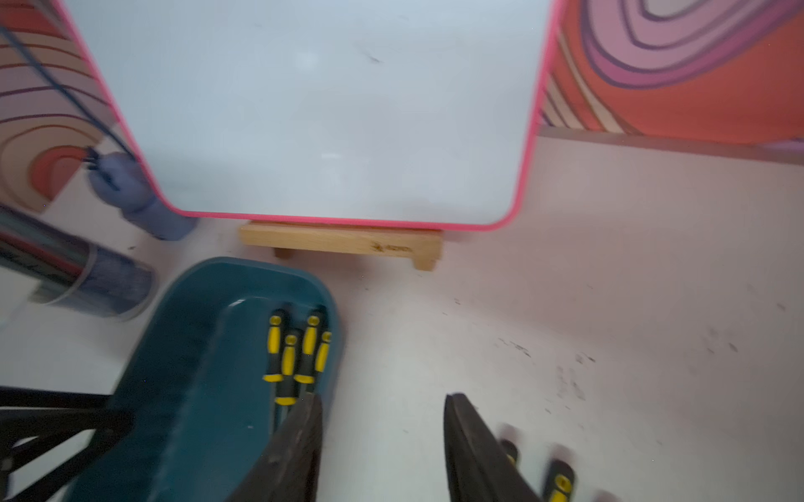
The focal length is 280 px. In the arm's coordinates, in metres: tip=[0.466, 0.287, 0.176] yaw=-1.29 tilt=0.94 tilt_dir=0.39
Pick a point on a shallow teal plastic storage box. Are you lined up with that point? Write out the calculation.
Shallow teal plastic storage box: at (197, 393)
Where the gripper would land if lowered straight down: (417, 406)
Offset right in the picture ≈ -0.205 m
Offset up in the picture ≈ 0.007 m
Picture right, in the arm's axes = (cos(yaw), sin(yaw)) = (cos(-1.29), sin(-1.29)) = (0.277, -0.961)
Picture up, in the arm's axes = (-sin(yaw), cos(yaw)) = (0.961, 0.277)
Move = offset right × picture right + offset up × picture up = -0.205 × (0.277, -0.961) + 0.007 × (0.961, 0.277) = (-0.050, 0.199) m
New position = tip + move = (0.466, 0.287) + (-0.050, 0.199) = (0.416, 0.486) m
Distance to move = √((-0.050)² + 0.199²) = 0.205 m
Lined up (within 0.02 m)? 0.205 ≥ 0.02, so no
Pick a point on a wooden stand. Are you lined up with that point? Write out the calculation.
Wooden stand: at (417, 244)
Where the gripper would land if lowered straight down: (417, 406)
Offset right in the picture ≈ 0.006 m
Offset up in the picture ≈ 0.114 m
Picture right, in the arm's axes = (cos(yaw), sin(yaw)) = (cos(-1.29), sin(-1.29)) = (0.277, -0.961)
Picture up, in the arm's axes = (-sin(yaw), cos(yaw)) = (0.961, 0.277)
Move = offset right × picture right + offset up × picture up = 0.006 × (0.277, -0.961) + 0.114 × (0.961, 0.277) = (0.111, 0.026) m
New position = tip + move = (0.466, 0.287) + (0.111, 0.026) = (0.577, 0.313) m
Distance to move = √(0.111² + 0.026²) = 0.114 m
Lined up (within 0.02 m)? 0.114 ≥ 0.02, so no
